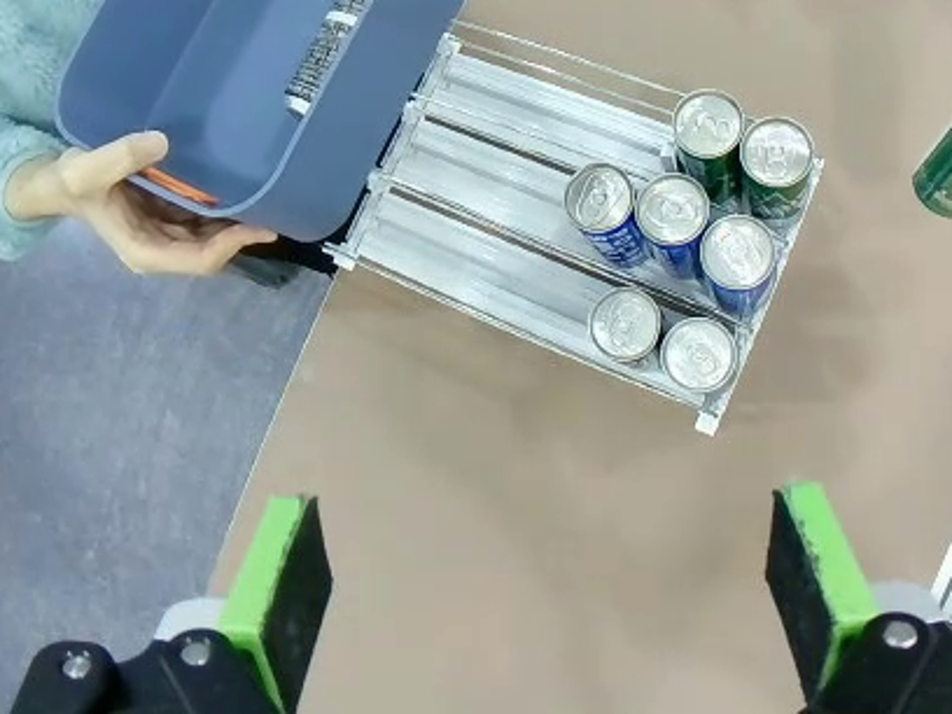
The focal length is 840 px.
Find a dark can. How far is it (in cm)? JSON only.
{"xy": [673, 213], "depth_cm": 56.8}
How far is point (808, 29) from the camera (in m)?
0.725
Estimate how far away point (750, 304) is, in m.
0.611
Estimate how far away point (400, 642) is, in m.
0.688
